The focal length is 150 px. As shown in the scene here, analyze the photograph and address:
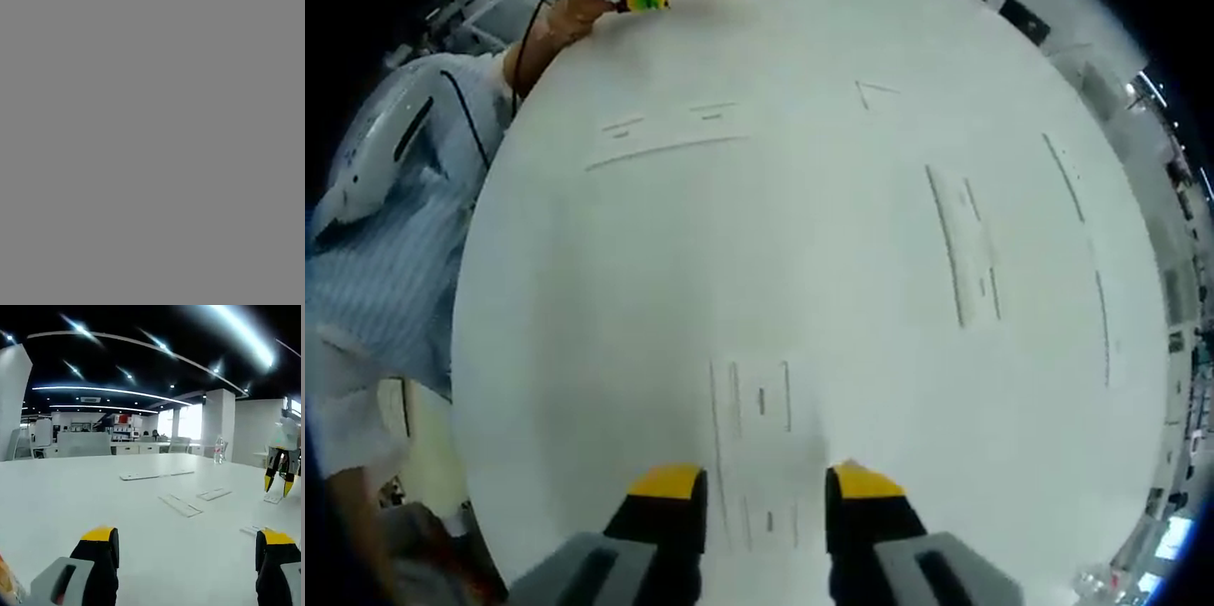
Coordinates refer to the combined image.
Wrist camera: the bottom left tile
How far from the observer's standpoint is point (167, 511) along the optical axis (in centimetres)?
26.8

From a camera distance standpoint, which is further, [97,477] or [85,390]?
[85,390]

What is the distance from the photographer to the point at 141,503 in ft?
1.01

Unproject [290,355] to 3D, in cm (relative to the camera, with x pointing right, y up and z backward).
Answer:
(237.5, 195.4, -130.2)

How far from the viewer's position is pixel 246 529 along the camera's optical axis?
0.601 feet

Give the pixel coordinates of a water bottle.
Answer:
(219, 449)

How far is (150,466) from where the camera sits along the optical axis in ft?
2.22

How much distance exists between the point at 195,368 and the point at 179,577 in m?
3.98

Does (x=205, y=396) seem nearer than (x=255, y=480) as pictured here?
No

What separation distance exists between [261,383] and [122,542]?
4454mm

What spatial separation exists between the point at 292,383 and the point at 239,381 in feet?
5.00

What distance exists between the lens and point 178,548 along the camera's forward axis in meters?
0.17

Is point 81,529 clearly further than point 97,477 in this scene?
No

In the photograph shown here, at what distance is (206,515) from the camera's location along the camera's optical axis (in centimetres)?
24.4

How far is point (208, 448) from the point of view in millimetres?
3712

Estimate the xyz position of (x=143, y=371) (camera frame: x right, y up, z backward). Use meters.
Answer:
(-0.306, 2.308, -3.684)

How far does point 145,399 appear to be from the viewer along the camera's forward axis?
5.90 metres

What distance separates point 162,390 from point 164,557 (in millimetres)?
5392
